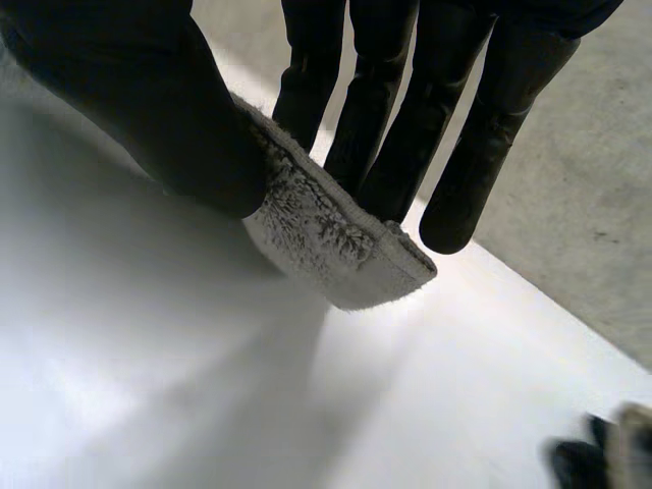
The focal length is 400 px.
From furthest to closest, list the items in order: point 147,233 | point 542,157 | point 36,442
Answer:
point 542,157 → point 147,233 → point 36,442

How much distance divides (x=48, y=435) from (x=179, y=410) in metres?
0.054

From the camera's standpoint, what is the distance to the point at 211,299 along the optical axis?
10.31 inches

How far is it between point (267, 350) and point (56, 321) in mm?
115

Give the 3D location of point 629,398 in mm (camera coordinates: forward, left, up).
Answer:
(430, -331, -170)

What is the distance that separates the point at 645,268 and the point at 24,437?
0.630 meters

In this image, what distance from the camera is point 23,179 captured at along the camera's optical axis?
26.6cm

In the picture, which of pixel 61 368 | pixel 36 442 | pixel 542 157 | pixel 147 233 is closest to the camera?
pixel 36 442

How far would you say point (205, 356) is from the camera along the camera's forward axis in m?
0.227

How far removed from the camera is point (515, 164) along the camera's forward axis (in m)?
0.550

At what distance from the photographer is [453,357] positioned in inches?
13.26

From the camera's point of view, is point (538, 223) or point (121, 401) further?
point (538, 223)

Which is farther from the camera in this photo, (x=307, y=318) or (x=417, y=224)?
(x=417, y=224)

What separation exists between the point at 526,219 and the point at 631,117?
0.167 meters

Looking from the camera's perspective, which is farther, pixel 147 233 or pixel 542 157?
pixel 542 157

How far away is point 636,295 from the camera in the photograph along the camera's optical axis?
0.514m

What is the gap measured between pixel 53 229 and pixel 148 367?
0.367 ft

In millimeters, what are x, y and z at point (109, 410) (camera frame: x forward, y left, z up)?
(181, 97, -77)

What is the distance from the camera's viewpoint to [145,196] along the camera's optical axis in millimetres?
312

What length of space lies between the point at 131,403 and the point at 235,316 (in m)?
0.084

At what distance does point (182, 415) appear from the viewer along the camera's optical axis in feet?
0.640

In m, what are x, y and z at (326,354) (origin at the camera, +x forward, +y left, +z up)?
(0.272, -0.003, -0.076)

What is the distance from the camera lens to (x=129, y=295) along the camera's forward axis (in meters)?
0.234
